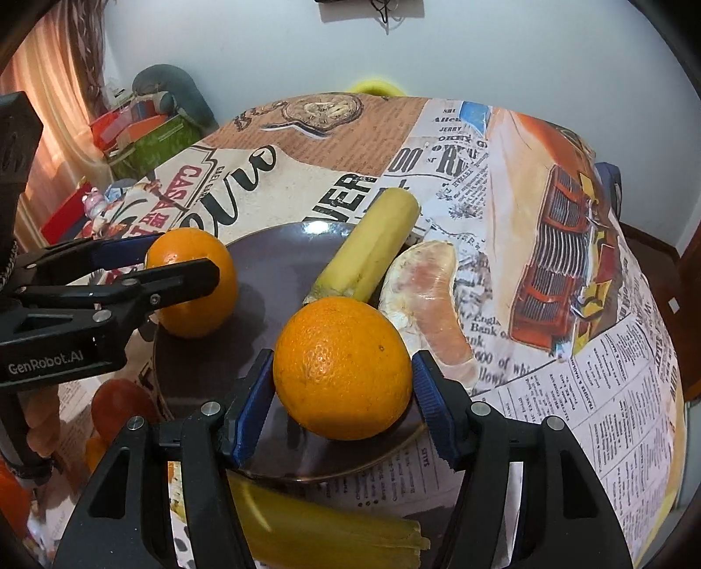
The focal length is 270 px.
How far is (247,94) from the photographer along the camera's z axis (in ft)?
3.374

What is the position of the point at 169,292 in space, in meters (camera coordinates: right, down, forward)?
(-0.073, 0.001, 0.098)

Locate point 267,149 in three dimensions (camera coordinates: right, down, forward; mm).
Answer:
(-94, -178, 302)

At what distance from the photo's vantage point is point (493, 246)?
0.190 metres

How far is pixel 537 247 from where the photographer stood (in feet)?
0.602

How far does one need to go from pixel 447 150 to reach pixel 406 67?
2.974ft

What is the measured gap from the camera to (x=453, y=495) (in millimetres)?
99

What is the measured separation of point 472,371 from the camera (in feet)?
0.378

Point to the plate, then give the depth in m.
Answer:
(280, 254), 0.206 m

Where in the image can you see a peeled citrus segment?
(431,306)

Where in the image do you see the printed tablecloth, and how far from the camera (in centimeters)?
[547, 350], 13.4 centimeters

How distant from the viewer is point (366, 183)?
0.276 m

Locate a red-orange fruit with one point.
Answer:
(118, 407)

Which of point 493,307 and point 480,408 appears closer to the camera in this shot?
point 480,408

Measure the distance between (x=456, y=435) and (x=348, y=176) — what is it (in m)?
0.279

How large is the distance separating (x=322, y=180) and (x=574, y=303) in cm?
27.8

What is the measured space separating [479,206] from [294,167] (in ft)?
0.716

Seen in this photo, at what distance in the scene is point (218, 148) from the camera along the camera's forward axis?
35.4 cm

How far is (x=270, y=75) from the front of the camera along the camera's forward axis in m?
0.938

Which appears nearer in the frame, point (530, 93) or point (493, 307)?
point (493, 307)

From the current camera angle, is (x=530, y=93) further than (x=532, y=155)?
Yes
